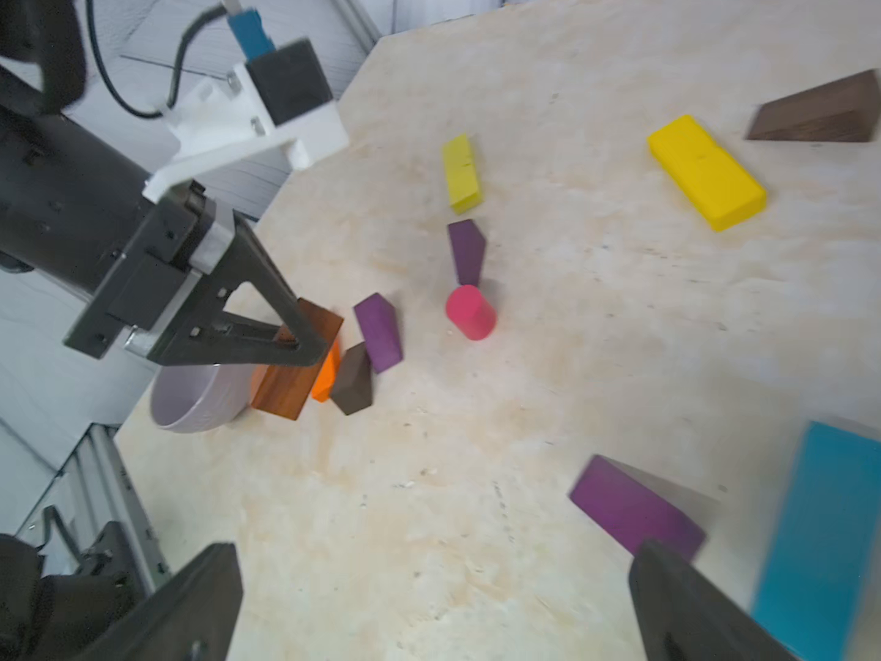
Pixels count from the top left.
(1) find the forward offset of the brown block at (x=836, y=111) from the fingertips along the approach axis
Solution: roughly 202mm
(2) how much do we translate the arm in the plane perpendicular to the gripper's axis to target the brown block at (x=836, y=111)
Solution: right 227mm and up 81mm
